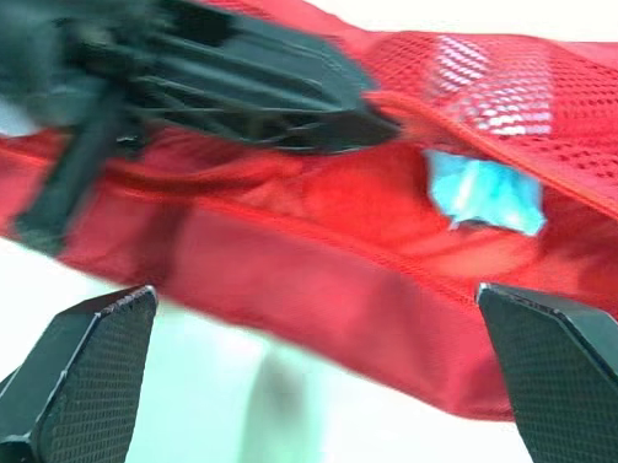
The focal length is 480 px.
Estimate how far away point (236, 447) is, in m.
0.14
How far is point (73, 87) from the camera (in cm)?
12.4
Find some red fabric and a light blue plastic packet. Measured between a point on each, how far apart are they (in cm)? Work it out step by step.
Red fabric: at (329, 253), depth ≈ 15.5 cm
Light blue plastic packet: at (472, 189), depth ≈ 16.1 cm
Difference in the image plane ≈ 5.4 cm
Depth difference = 16.1 - 15.5 = 0.6 cm
Total distance = sqrt(difference in the image plane^2 + depth difference^2) = sqrt(5.4^2 + 0.6^2) = 5.4 cm
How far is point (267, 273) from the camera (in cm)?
16.1
